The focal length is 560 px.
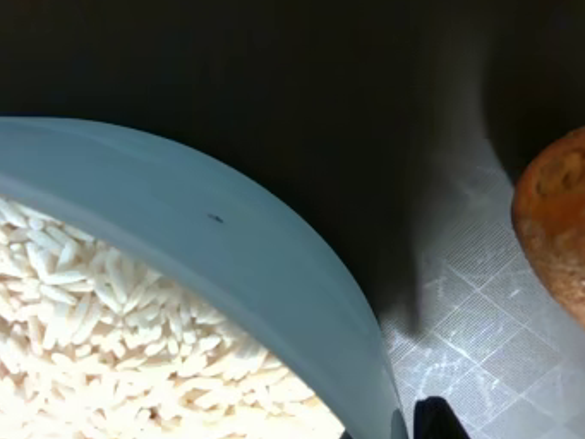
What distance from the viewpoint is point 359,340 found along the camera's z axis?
8.5 cm

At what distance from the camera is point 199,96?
9.1 centimetres

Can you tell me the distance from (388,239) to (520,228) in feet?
0.096

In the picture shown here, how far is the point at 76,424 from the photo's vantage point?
0.108 metres

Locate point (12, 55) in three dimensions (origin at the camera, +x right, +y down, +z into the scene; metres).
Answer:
(-0.041, -0.025, 0.093)

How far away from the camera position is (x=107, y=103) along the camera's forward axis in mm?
94

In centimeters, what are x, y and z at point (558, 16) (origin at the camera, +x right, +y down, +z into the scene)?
(3.9, -3.0, 7.6)

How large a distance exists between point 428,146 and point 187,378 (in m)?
0.057

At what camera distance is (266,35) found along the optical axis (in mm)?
85

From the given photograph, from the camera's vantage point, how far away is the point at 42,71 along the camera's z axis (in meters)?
0.093

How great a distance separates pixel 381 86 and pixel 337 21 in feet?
0.038

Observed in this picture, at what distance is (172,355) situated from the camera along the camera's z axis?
0.098 m

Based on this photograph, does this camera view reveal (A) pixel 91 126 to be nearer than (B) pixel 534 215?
No

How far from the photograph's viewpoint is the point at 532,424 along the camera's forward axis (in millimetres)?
111

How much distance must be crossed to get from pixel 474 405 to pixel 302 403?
3.8 cm

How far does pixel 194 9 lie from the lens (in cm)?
8.5

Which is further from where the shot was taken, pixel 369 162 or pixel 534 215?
pixel 369 162

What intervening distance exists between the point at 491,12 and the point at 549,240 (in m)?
0.035

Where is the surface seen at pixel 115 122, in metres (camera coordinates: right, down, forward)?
(-0.027, -0.015, 0.095)

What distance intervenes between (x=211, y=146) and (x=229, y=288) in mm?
34
